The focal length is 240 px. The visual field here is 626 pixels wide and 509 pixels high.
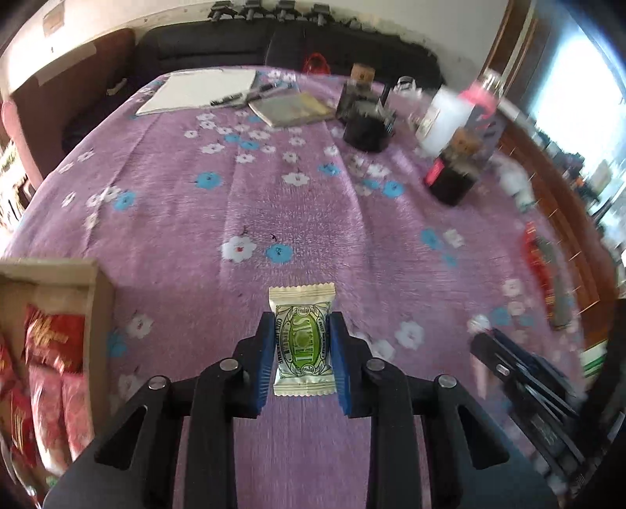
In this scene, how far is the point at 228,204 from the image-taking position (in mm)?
201

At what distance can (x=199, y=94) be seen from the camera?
31.2 cm

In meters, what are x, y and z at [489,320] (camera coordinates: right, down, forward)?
(0.190, 0.064, 0.184)

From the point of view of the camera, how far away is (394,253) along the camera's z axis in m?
0.202

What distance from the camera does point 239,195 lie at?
8.21 inches

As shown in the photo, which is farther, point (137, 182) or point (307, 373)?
point (137, 182)

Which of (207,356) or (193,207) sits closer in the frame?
(207,356)

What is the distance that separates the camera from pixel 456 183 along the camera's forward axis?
23.1cm

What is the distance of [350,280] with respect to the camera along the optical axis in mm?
183

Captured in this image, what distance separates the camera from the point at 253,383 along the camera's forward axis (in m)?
0.072

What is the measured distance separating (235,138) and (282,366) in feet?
0.836

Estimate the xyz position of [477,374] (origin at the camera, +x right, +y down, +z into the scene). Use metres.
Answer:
(0.158, 0.105, 0.155)

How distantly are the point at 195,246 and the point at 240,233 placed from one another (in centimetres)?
3.8

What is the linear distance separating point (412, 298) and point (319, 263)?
8.4 centimetres

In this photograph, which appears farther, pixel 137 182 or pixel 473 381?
pixel 137 182

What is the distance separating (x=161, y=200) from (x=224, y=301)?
0.387 feet

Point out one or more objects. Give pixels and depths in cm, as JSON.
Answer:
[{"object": "notebook", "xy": [294, 108], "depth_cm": 30.8}, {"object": "purple cloth", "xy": [274, 188], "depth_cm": 21.9}, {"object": "open cardboard box", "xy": [100, 298], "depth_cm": 11.8}, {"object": "small green-and-cream snack packet", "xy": [302, 341], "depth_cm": 11.7}]

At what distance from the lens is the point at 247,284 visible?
16.9 centimetres
